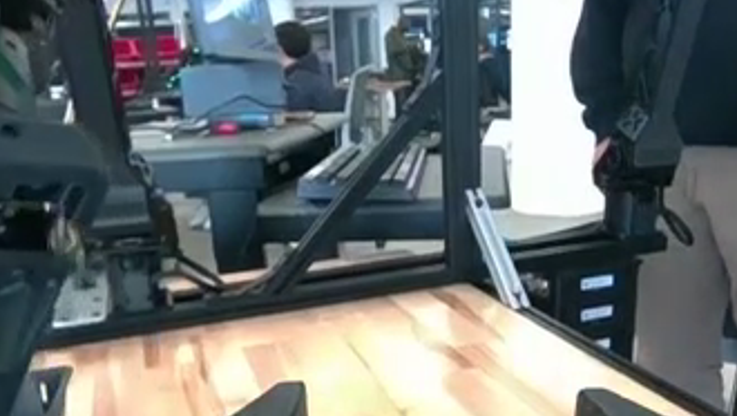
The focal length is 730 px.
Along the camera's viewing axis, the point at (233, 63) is 138.8 centimeters out.
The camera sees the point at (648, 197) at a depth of 93.2 centimeters.
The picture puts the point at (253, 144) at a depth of 111.6 centimeters.
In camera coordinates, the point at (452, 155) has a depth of 82.5 centimeters.
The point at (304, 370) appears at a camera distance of 62.4 centimeters.
